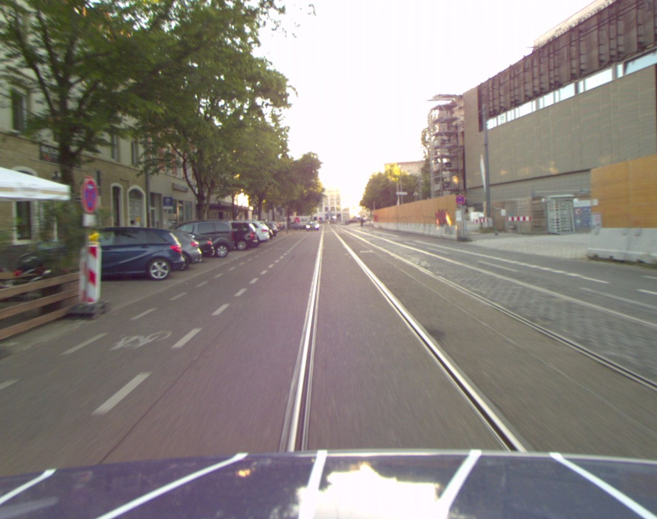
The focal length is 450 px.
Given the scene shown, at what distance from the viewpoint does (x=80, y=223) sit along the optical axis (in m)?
7.54

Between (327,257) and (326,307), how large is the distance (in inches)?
414

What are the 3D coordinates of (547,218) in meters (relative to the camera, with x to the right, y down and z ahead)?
(13.71, -2.62, 28.53)

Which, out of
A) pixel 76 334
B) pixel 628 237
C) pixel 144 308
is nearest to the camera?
pixel 76 334

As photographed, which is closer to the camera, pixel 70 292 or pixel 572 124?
pixel 70 292

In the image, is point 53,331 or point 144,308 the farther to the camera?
point 144,308

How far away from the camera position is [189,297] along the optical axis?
10709 millimetres

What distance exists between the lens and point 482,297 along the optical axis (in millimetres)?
9172

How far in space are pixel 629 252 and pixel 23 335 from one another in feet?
49.5

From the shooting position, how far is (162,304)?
389 inches

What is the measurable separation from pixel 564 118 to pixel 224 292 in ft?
148

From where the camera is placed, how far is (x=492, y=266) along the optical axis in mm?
14340

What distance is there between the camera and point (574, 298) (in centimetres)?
865

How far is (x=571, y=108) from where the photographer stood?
43.7 m

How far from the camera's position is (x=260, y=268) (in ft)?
53.4

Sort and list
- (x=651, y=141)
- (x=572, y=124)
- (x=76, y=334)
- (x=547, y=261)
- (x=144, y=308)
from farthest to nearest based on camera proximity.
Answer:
1. (x=572, y=124)
2. (x=651, y=141)
3. (x=547, y=261)
4. (x=144, y=308)
5. (x=76, y=334)

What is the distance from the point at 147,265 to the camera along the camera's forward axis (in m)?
12.8

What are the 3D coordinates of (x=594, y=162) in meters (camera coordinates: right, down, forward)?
(24.36, -8.93, 41.40)

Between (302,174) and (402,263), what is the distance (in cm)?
2582

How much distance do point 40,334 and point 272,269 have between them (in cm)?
875

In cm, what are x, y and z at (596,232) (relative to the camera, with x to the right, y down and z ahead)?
(896, -95, 1527)

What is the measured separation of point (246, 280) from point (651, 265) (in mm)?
11185

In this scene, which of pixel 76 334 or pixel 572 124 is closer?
pixel 76 334
